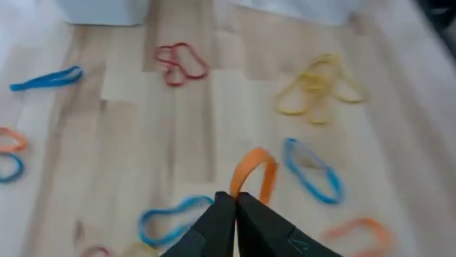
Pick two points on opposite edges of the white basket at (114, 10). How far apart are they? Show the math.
Actual size ~ 11.4 cm
Edge pixels: (61, 11), (147, 11)
Apparent size = 147 - 61 = 86 px
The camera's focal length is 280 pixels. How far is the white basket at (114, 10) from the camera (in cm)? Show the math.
Distance = focal length * actual size / apparent size = 280 * 11.4 / 86 = 37.1 cm
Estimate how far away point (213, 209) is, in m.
0.088
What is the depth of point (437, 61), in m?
0.364
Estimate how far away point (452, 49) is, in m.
0.375
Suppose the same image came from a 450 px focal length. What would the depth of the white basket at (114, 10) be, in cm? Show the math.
Distance = focal length * actual size / apparent size = 450 * 11.4 / 86 = 59.7 cm
